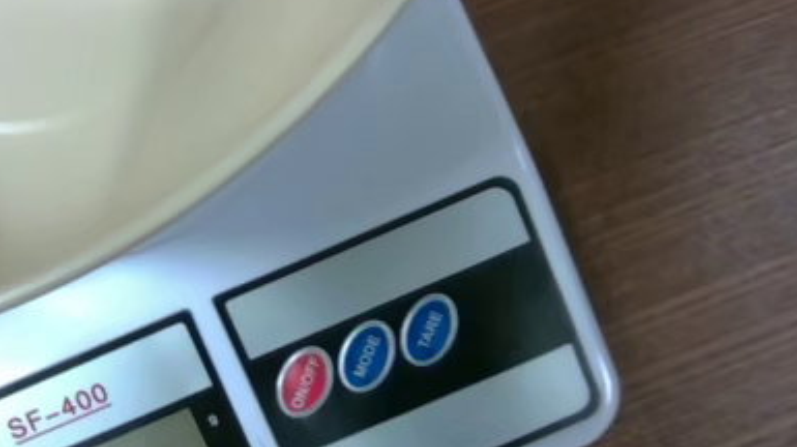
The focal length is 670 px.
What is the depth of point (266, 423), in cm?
14.3
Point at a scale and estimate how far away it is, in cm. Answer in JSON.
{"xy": [477, 116], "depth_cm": 14.1}
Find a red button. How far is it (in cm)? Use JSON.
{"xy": [305, 383], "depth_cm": 14.2}
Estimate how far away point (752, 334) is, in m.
0.16
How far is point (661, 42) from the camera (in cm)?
16.2
